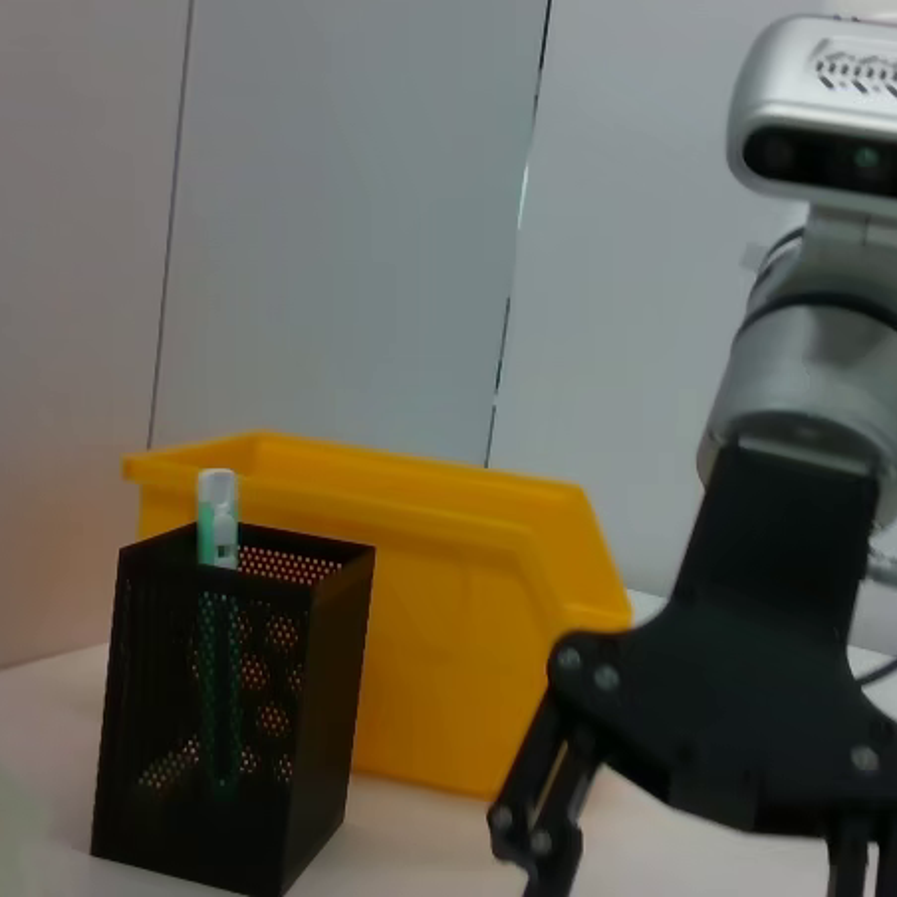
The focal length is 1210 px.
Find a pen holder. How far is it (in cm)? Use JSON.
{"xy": [235, 663], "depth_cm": 40.9}
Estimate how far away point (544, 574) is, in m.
0.487
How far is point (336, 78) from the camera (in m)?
0.750
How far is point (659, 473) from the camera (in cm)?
95.0
